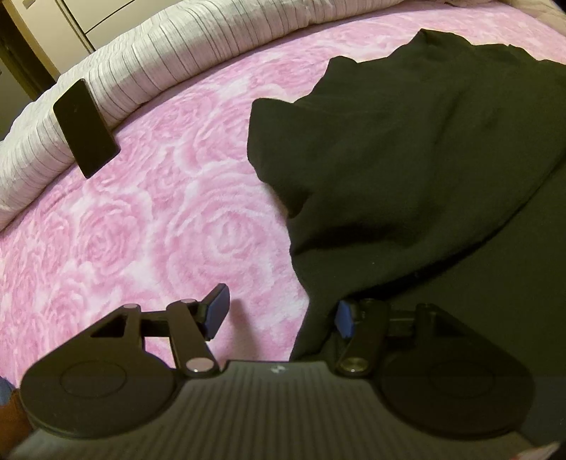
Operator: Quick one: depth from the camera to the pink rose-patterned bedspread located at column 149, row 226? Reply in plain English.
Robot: Looking through the camera, the pink rose-patterned bedspread located at column 149, row 226 is about 240 mm away.
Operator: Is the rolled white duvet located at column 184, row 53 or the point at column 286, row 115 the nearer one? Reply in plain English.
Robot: Of the rolled white duvet located at column 184, row 53 and the point at column 286, row 115, the camera is closer to the point at column 286, row 115.
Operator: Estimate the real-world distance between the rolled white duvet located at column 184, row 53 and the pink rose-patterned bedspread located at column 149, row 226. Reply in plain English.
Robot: Straight-line distance, the rolled white duvet located at column 184, row 53 to the pink rose-patterned bedspread located at column 149, row 226: 291 mm.
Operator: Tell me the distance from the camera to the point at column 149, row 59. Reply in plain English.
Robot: The distance between the camera and the point at column 149, row 59 comes out to 313 mm.
